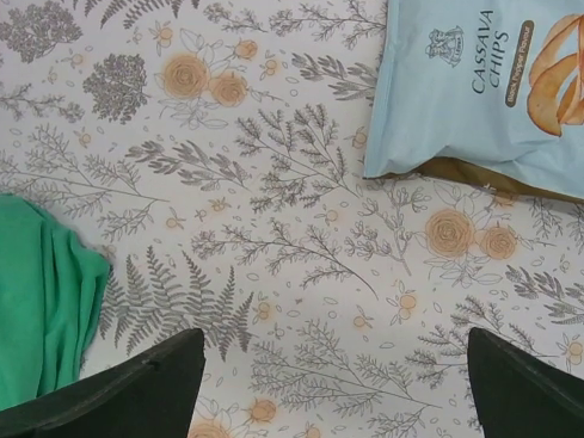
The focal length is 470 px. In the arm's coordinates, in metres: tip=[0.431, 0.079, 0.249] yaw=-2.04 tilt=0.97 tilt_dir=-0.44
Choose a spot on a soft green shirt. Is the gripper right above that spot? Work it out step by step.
Soft green shirt: at (31, 284)
Spot straight below the gripper: (349, 331)
Error right in the picture ≈ -0.238 m
Error up in the picture ≈ 0.035 m
Picture right, in the arm's axes = (cos(yaw), sin(yaw)) = (cos(-2.04), sin(-2.04)) = (-0.452, -0.892)
Picture up, in the arm's axes = (-sin(yaw), cos(yaw)) = (0.892, -0.452)
Move = error right * picture right + error up * picture up = -0.238 * (-0.452, -0.892) + 0.035 * (0.892, -0.452) = (0.139, 0.196) m
Target = tip + move = (0.431, 0.079) + (0.139, 0.196) = (0.570, 0.275) m
Distance to move = sqrt(0.139^2 + 0.196^2) = 0.240 m
Lined up (within 0.02 m)? 0.240 >= 0.02, so no
